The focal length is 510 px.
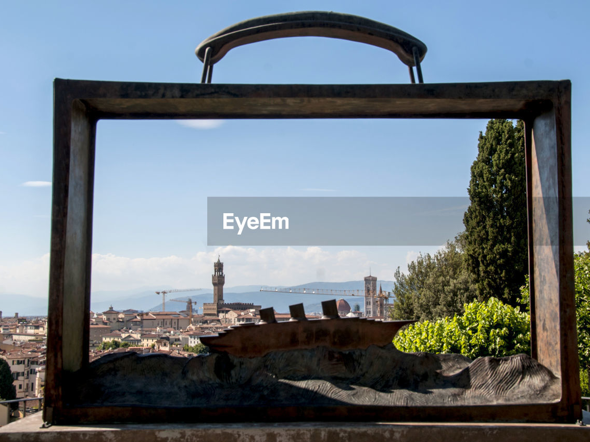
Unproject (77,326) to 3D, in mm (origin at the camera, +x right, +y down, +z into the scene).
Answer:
(-1768, 858, 4196)

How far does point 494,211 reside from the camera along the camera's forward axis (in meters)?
17.7

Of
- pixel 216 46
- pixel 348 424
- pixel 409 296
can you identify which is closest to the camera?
pixel 348 424

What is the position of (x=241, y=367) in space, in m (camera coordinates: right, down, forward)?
(-0.42, 1.16, 4.04)

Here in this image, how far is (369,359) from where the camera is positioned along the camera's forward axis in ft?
13.3

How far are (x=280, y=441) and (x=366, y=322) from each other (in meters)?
1.14

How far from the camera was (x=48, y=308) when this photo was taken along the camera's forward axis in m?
3.70

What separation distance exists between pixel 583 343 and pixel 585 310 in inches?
42.2

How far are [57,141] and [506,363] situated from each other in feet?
12.9

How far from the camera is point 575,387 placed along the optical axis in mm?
3757

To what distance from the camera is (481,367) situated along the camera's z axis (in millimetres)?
4020

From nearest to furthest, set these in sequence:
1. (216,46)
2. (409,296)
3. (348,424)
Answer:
(348,424) → (216,46) → (409,296)

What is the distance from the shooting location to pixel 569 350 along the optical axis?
378 cm

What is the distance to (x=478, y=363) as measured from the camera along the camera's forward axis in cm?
406

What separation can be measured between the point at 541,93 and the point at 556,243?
119cm

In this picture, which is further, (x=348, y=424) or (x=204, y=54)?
(x=204, y=54)

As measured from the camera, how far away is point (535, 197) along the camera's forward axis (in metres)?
4.37

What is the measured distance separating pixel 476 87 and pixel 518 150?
14.7 meters

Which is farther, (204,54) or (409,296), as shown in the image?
(409,296)

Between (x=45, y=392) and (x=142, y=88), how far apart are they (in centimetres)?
239

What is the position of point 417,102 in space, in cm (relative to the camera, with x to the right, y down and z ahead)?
(100, -97, 414)

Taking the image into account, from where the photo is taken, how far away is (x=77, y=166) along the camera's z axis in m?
4.18
